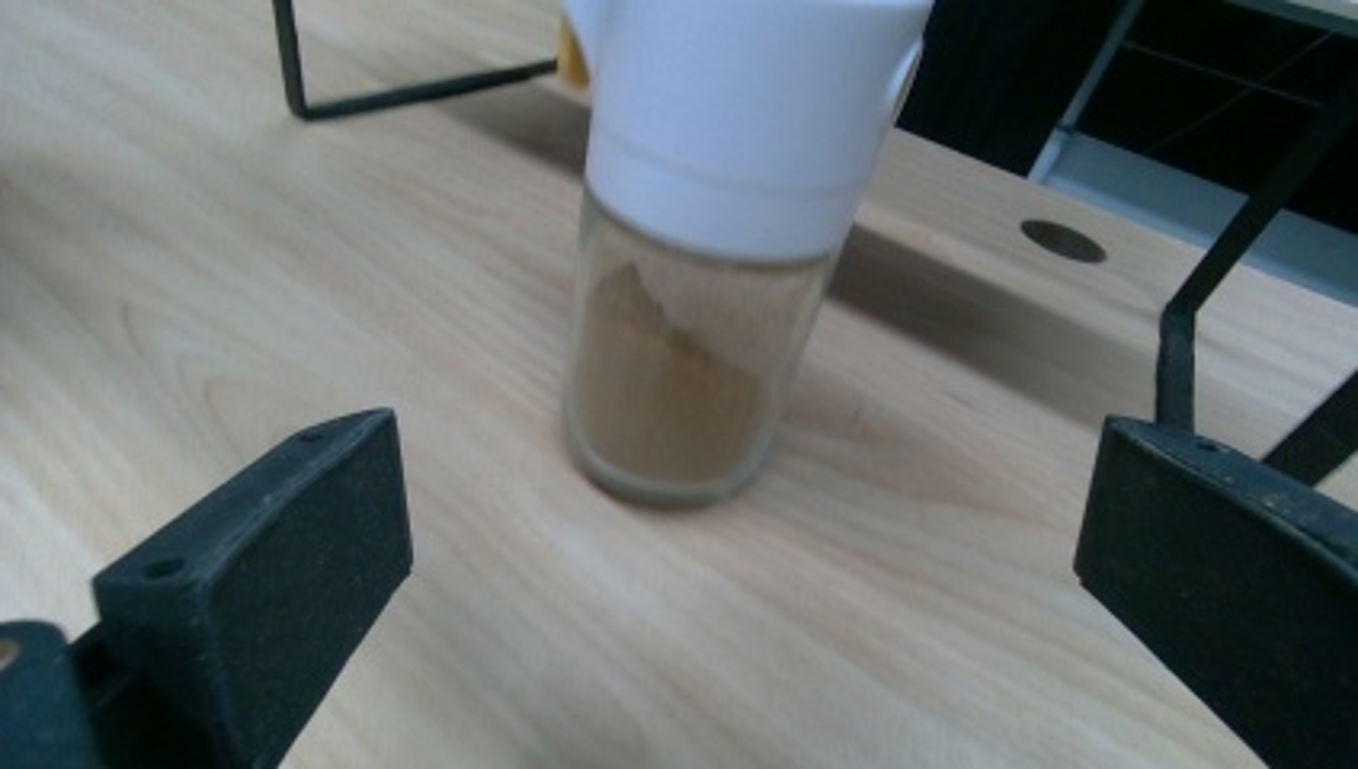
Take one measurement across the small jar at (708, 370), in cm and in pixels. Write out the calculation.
Physical size ≈ 4.2 cm
Opposite edges: (575, 336), (786, 391)
Apparent size = √((786 - 575)² + (391 - 336)²) = 218 px
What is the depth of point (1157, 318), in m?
0.262
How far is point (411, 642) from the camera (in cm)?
11.5
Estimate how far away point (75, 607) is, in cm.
10.8
